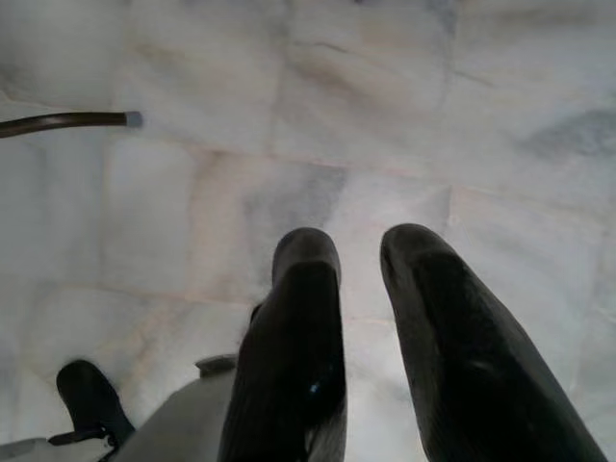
In this image, the depth of the spot at pixel (258, 204) is roughly 25.0 inches.
In this image, the depth of the spot at pixel (126, 172) is roughly 25.2 inches.
In this image, the depth of the spot at pixel (419, 229) is roughly 3.7 inches.
In this image, the depth of the spot at pixel (397, 320) is roughly 3.4 inches.
In this image, the depth of the spot at pixel (270, 200) is roughly 25.0 inches.
In this image, the depth of the spot at pixel (205, 292) is roughly 24.8 inches.
From where the picture was taken, the spot at pixel (540, 140) is about 25.7 inches away.
